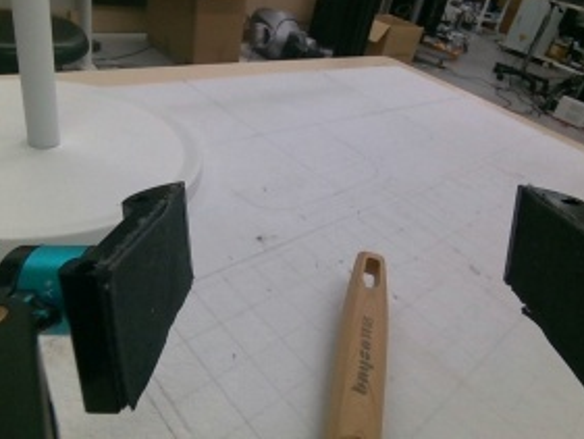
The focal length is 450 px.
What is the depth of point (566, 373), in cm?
24.2
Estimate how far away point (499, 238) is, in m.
0.346
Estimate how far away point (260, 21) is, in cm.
257.0
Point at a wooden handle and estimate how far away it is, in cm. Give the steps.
Position in the image: (362, 342)
Opposite edges: (338, 344), (385, 348)
Span in pixels = √((385 - 338)² + (348 - 344)²) = 47 px
True span ≈ 2.1 cm
Distance = focal length × true span / span in pixels = 450 × 2.1 / 47 = 20.1 cm
